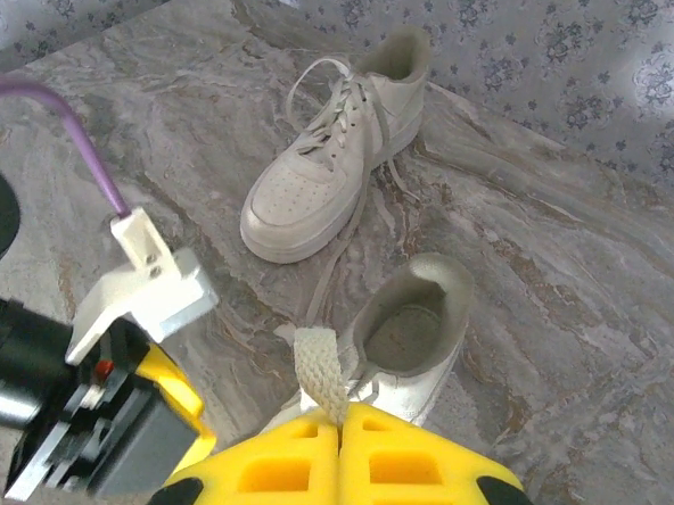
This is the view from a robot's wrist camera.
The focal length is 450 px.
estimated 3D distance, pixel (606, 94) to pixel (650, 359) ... 12 in
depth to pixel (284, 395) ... 14 in
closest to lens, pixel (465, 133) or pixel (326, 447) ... pixel (326, 447)
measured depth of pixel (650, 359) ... 15 in
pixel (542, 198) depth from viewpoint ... 20 in
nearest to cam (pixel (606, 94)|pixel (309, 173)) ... pixel (309, 173)
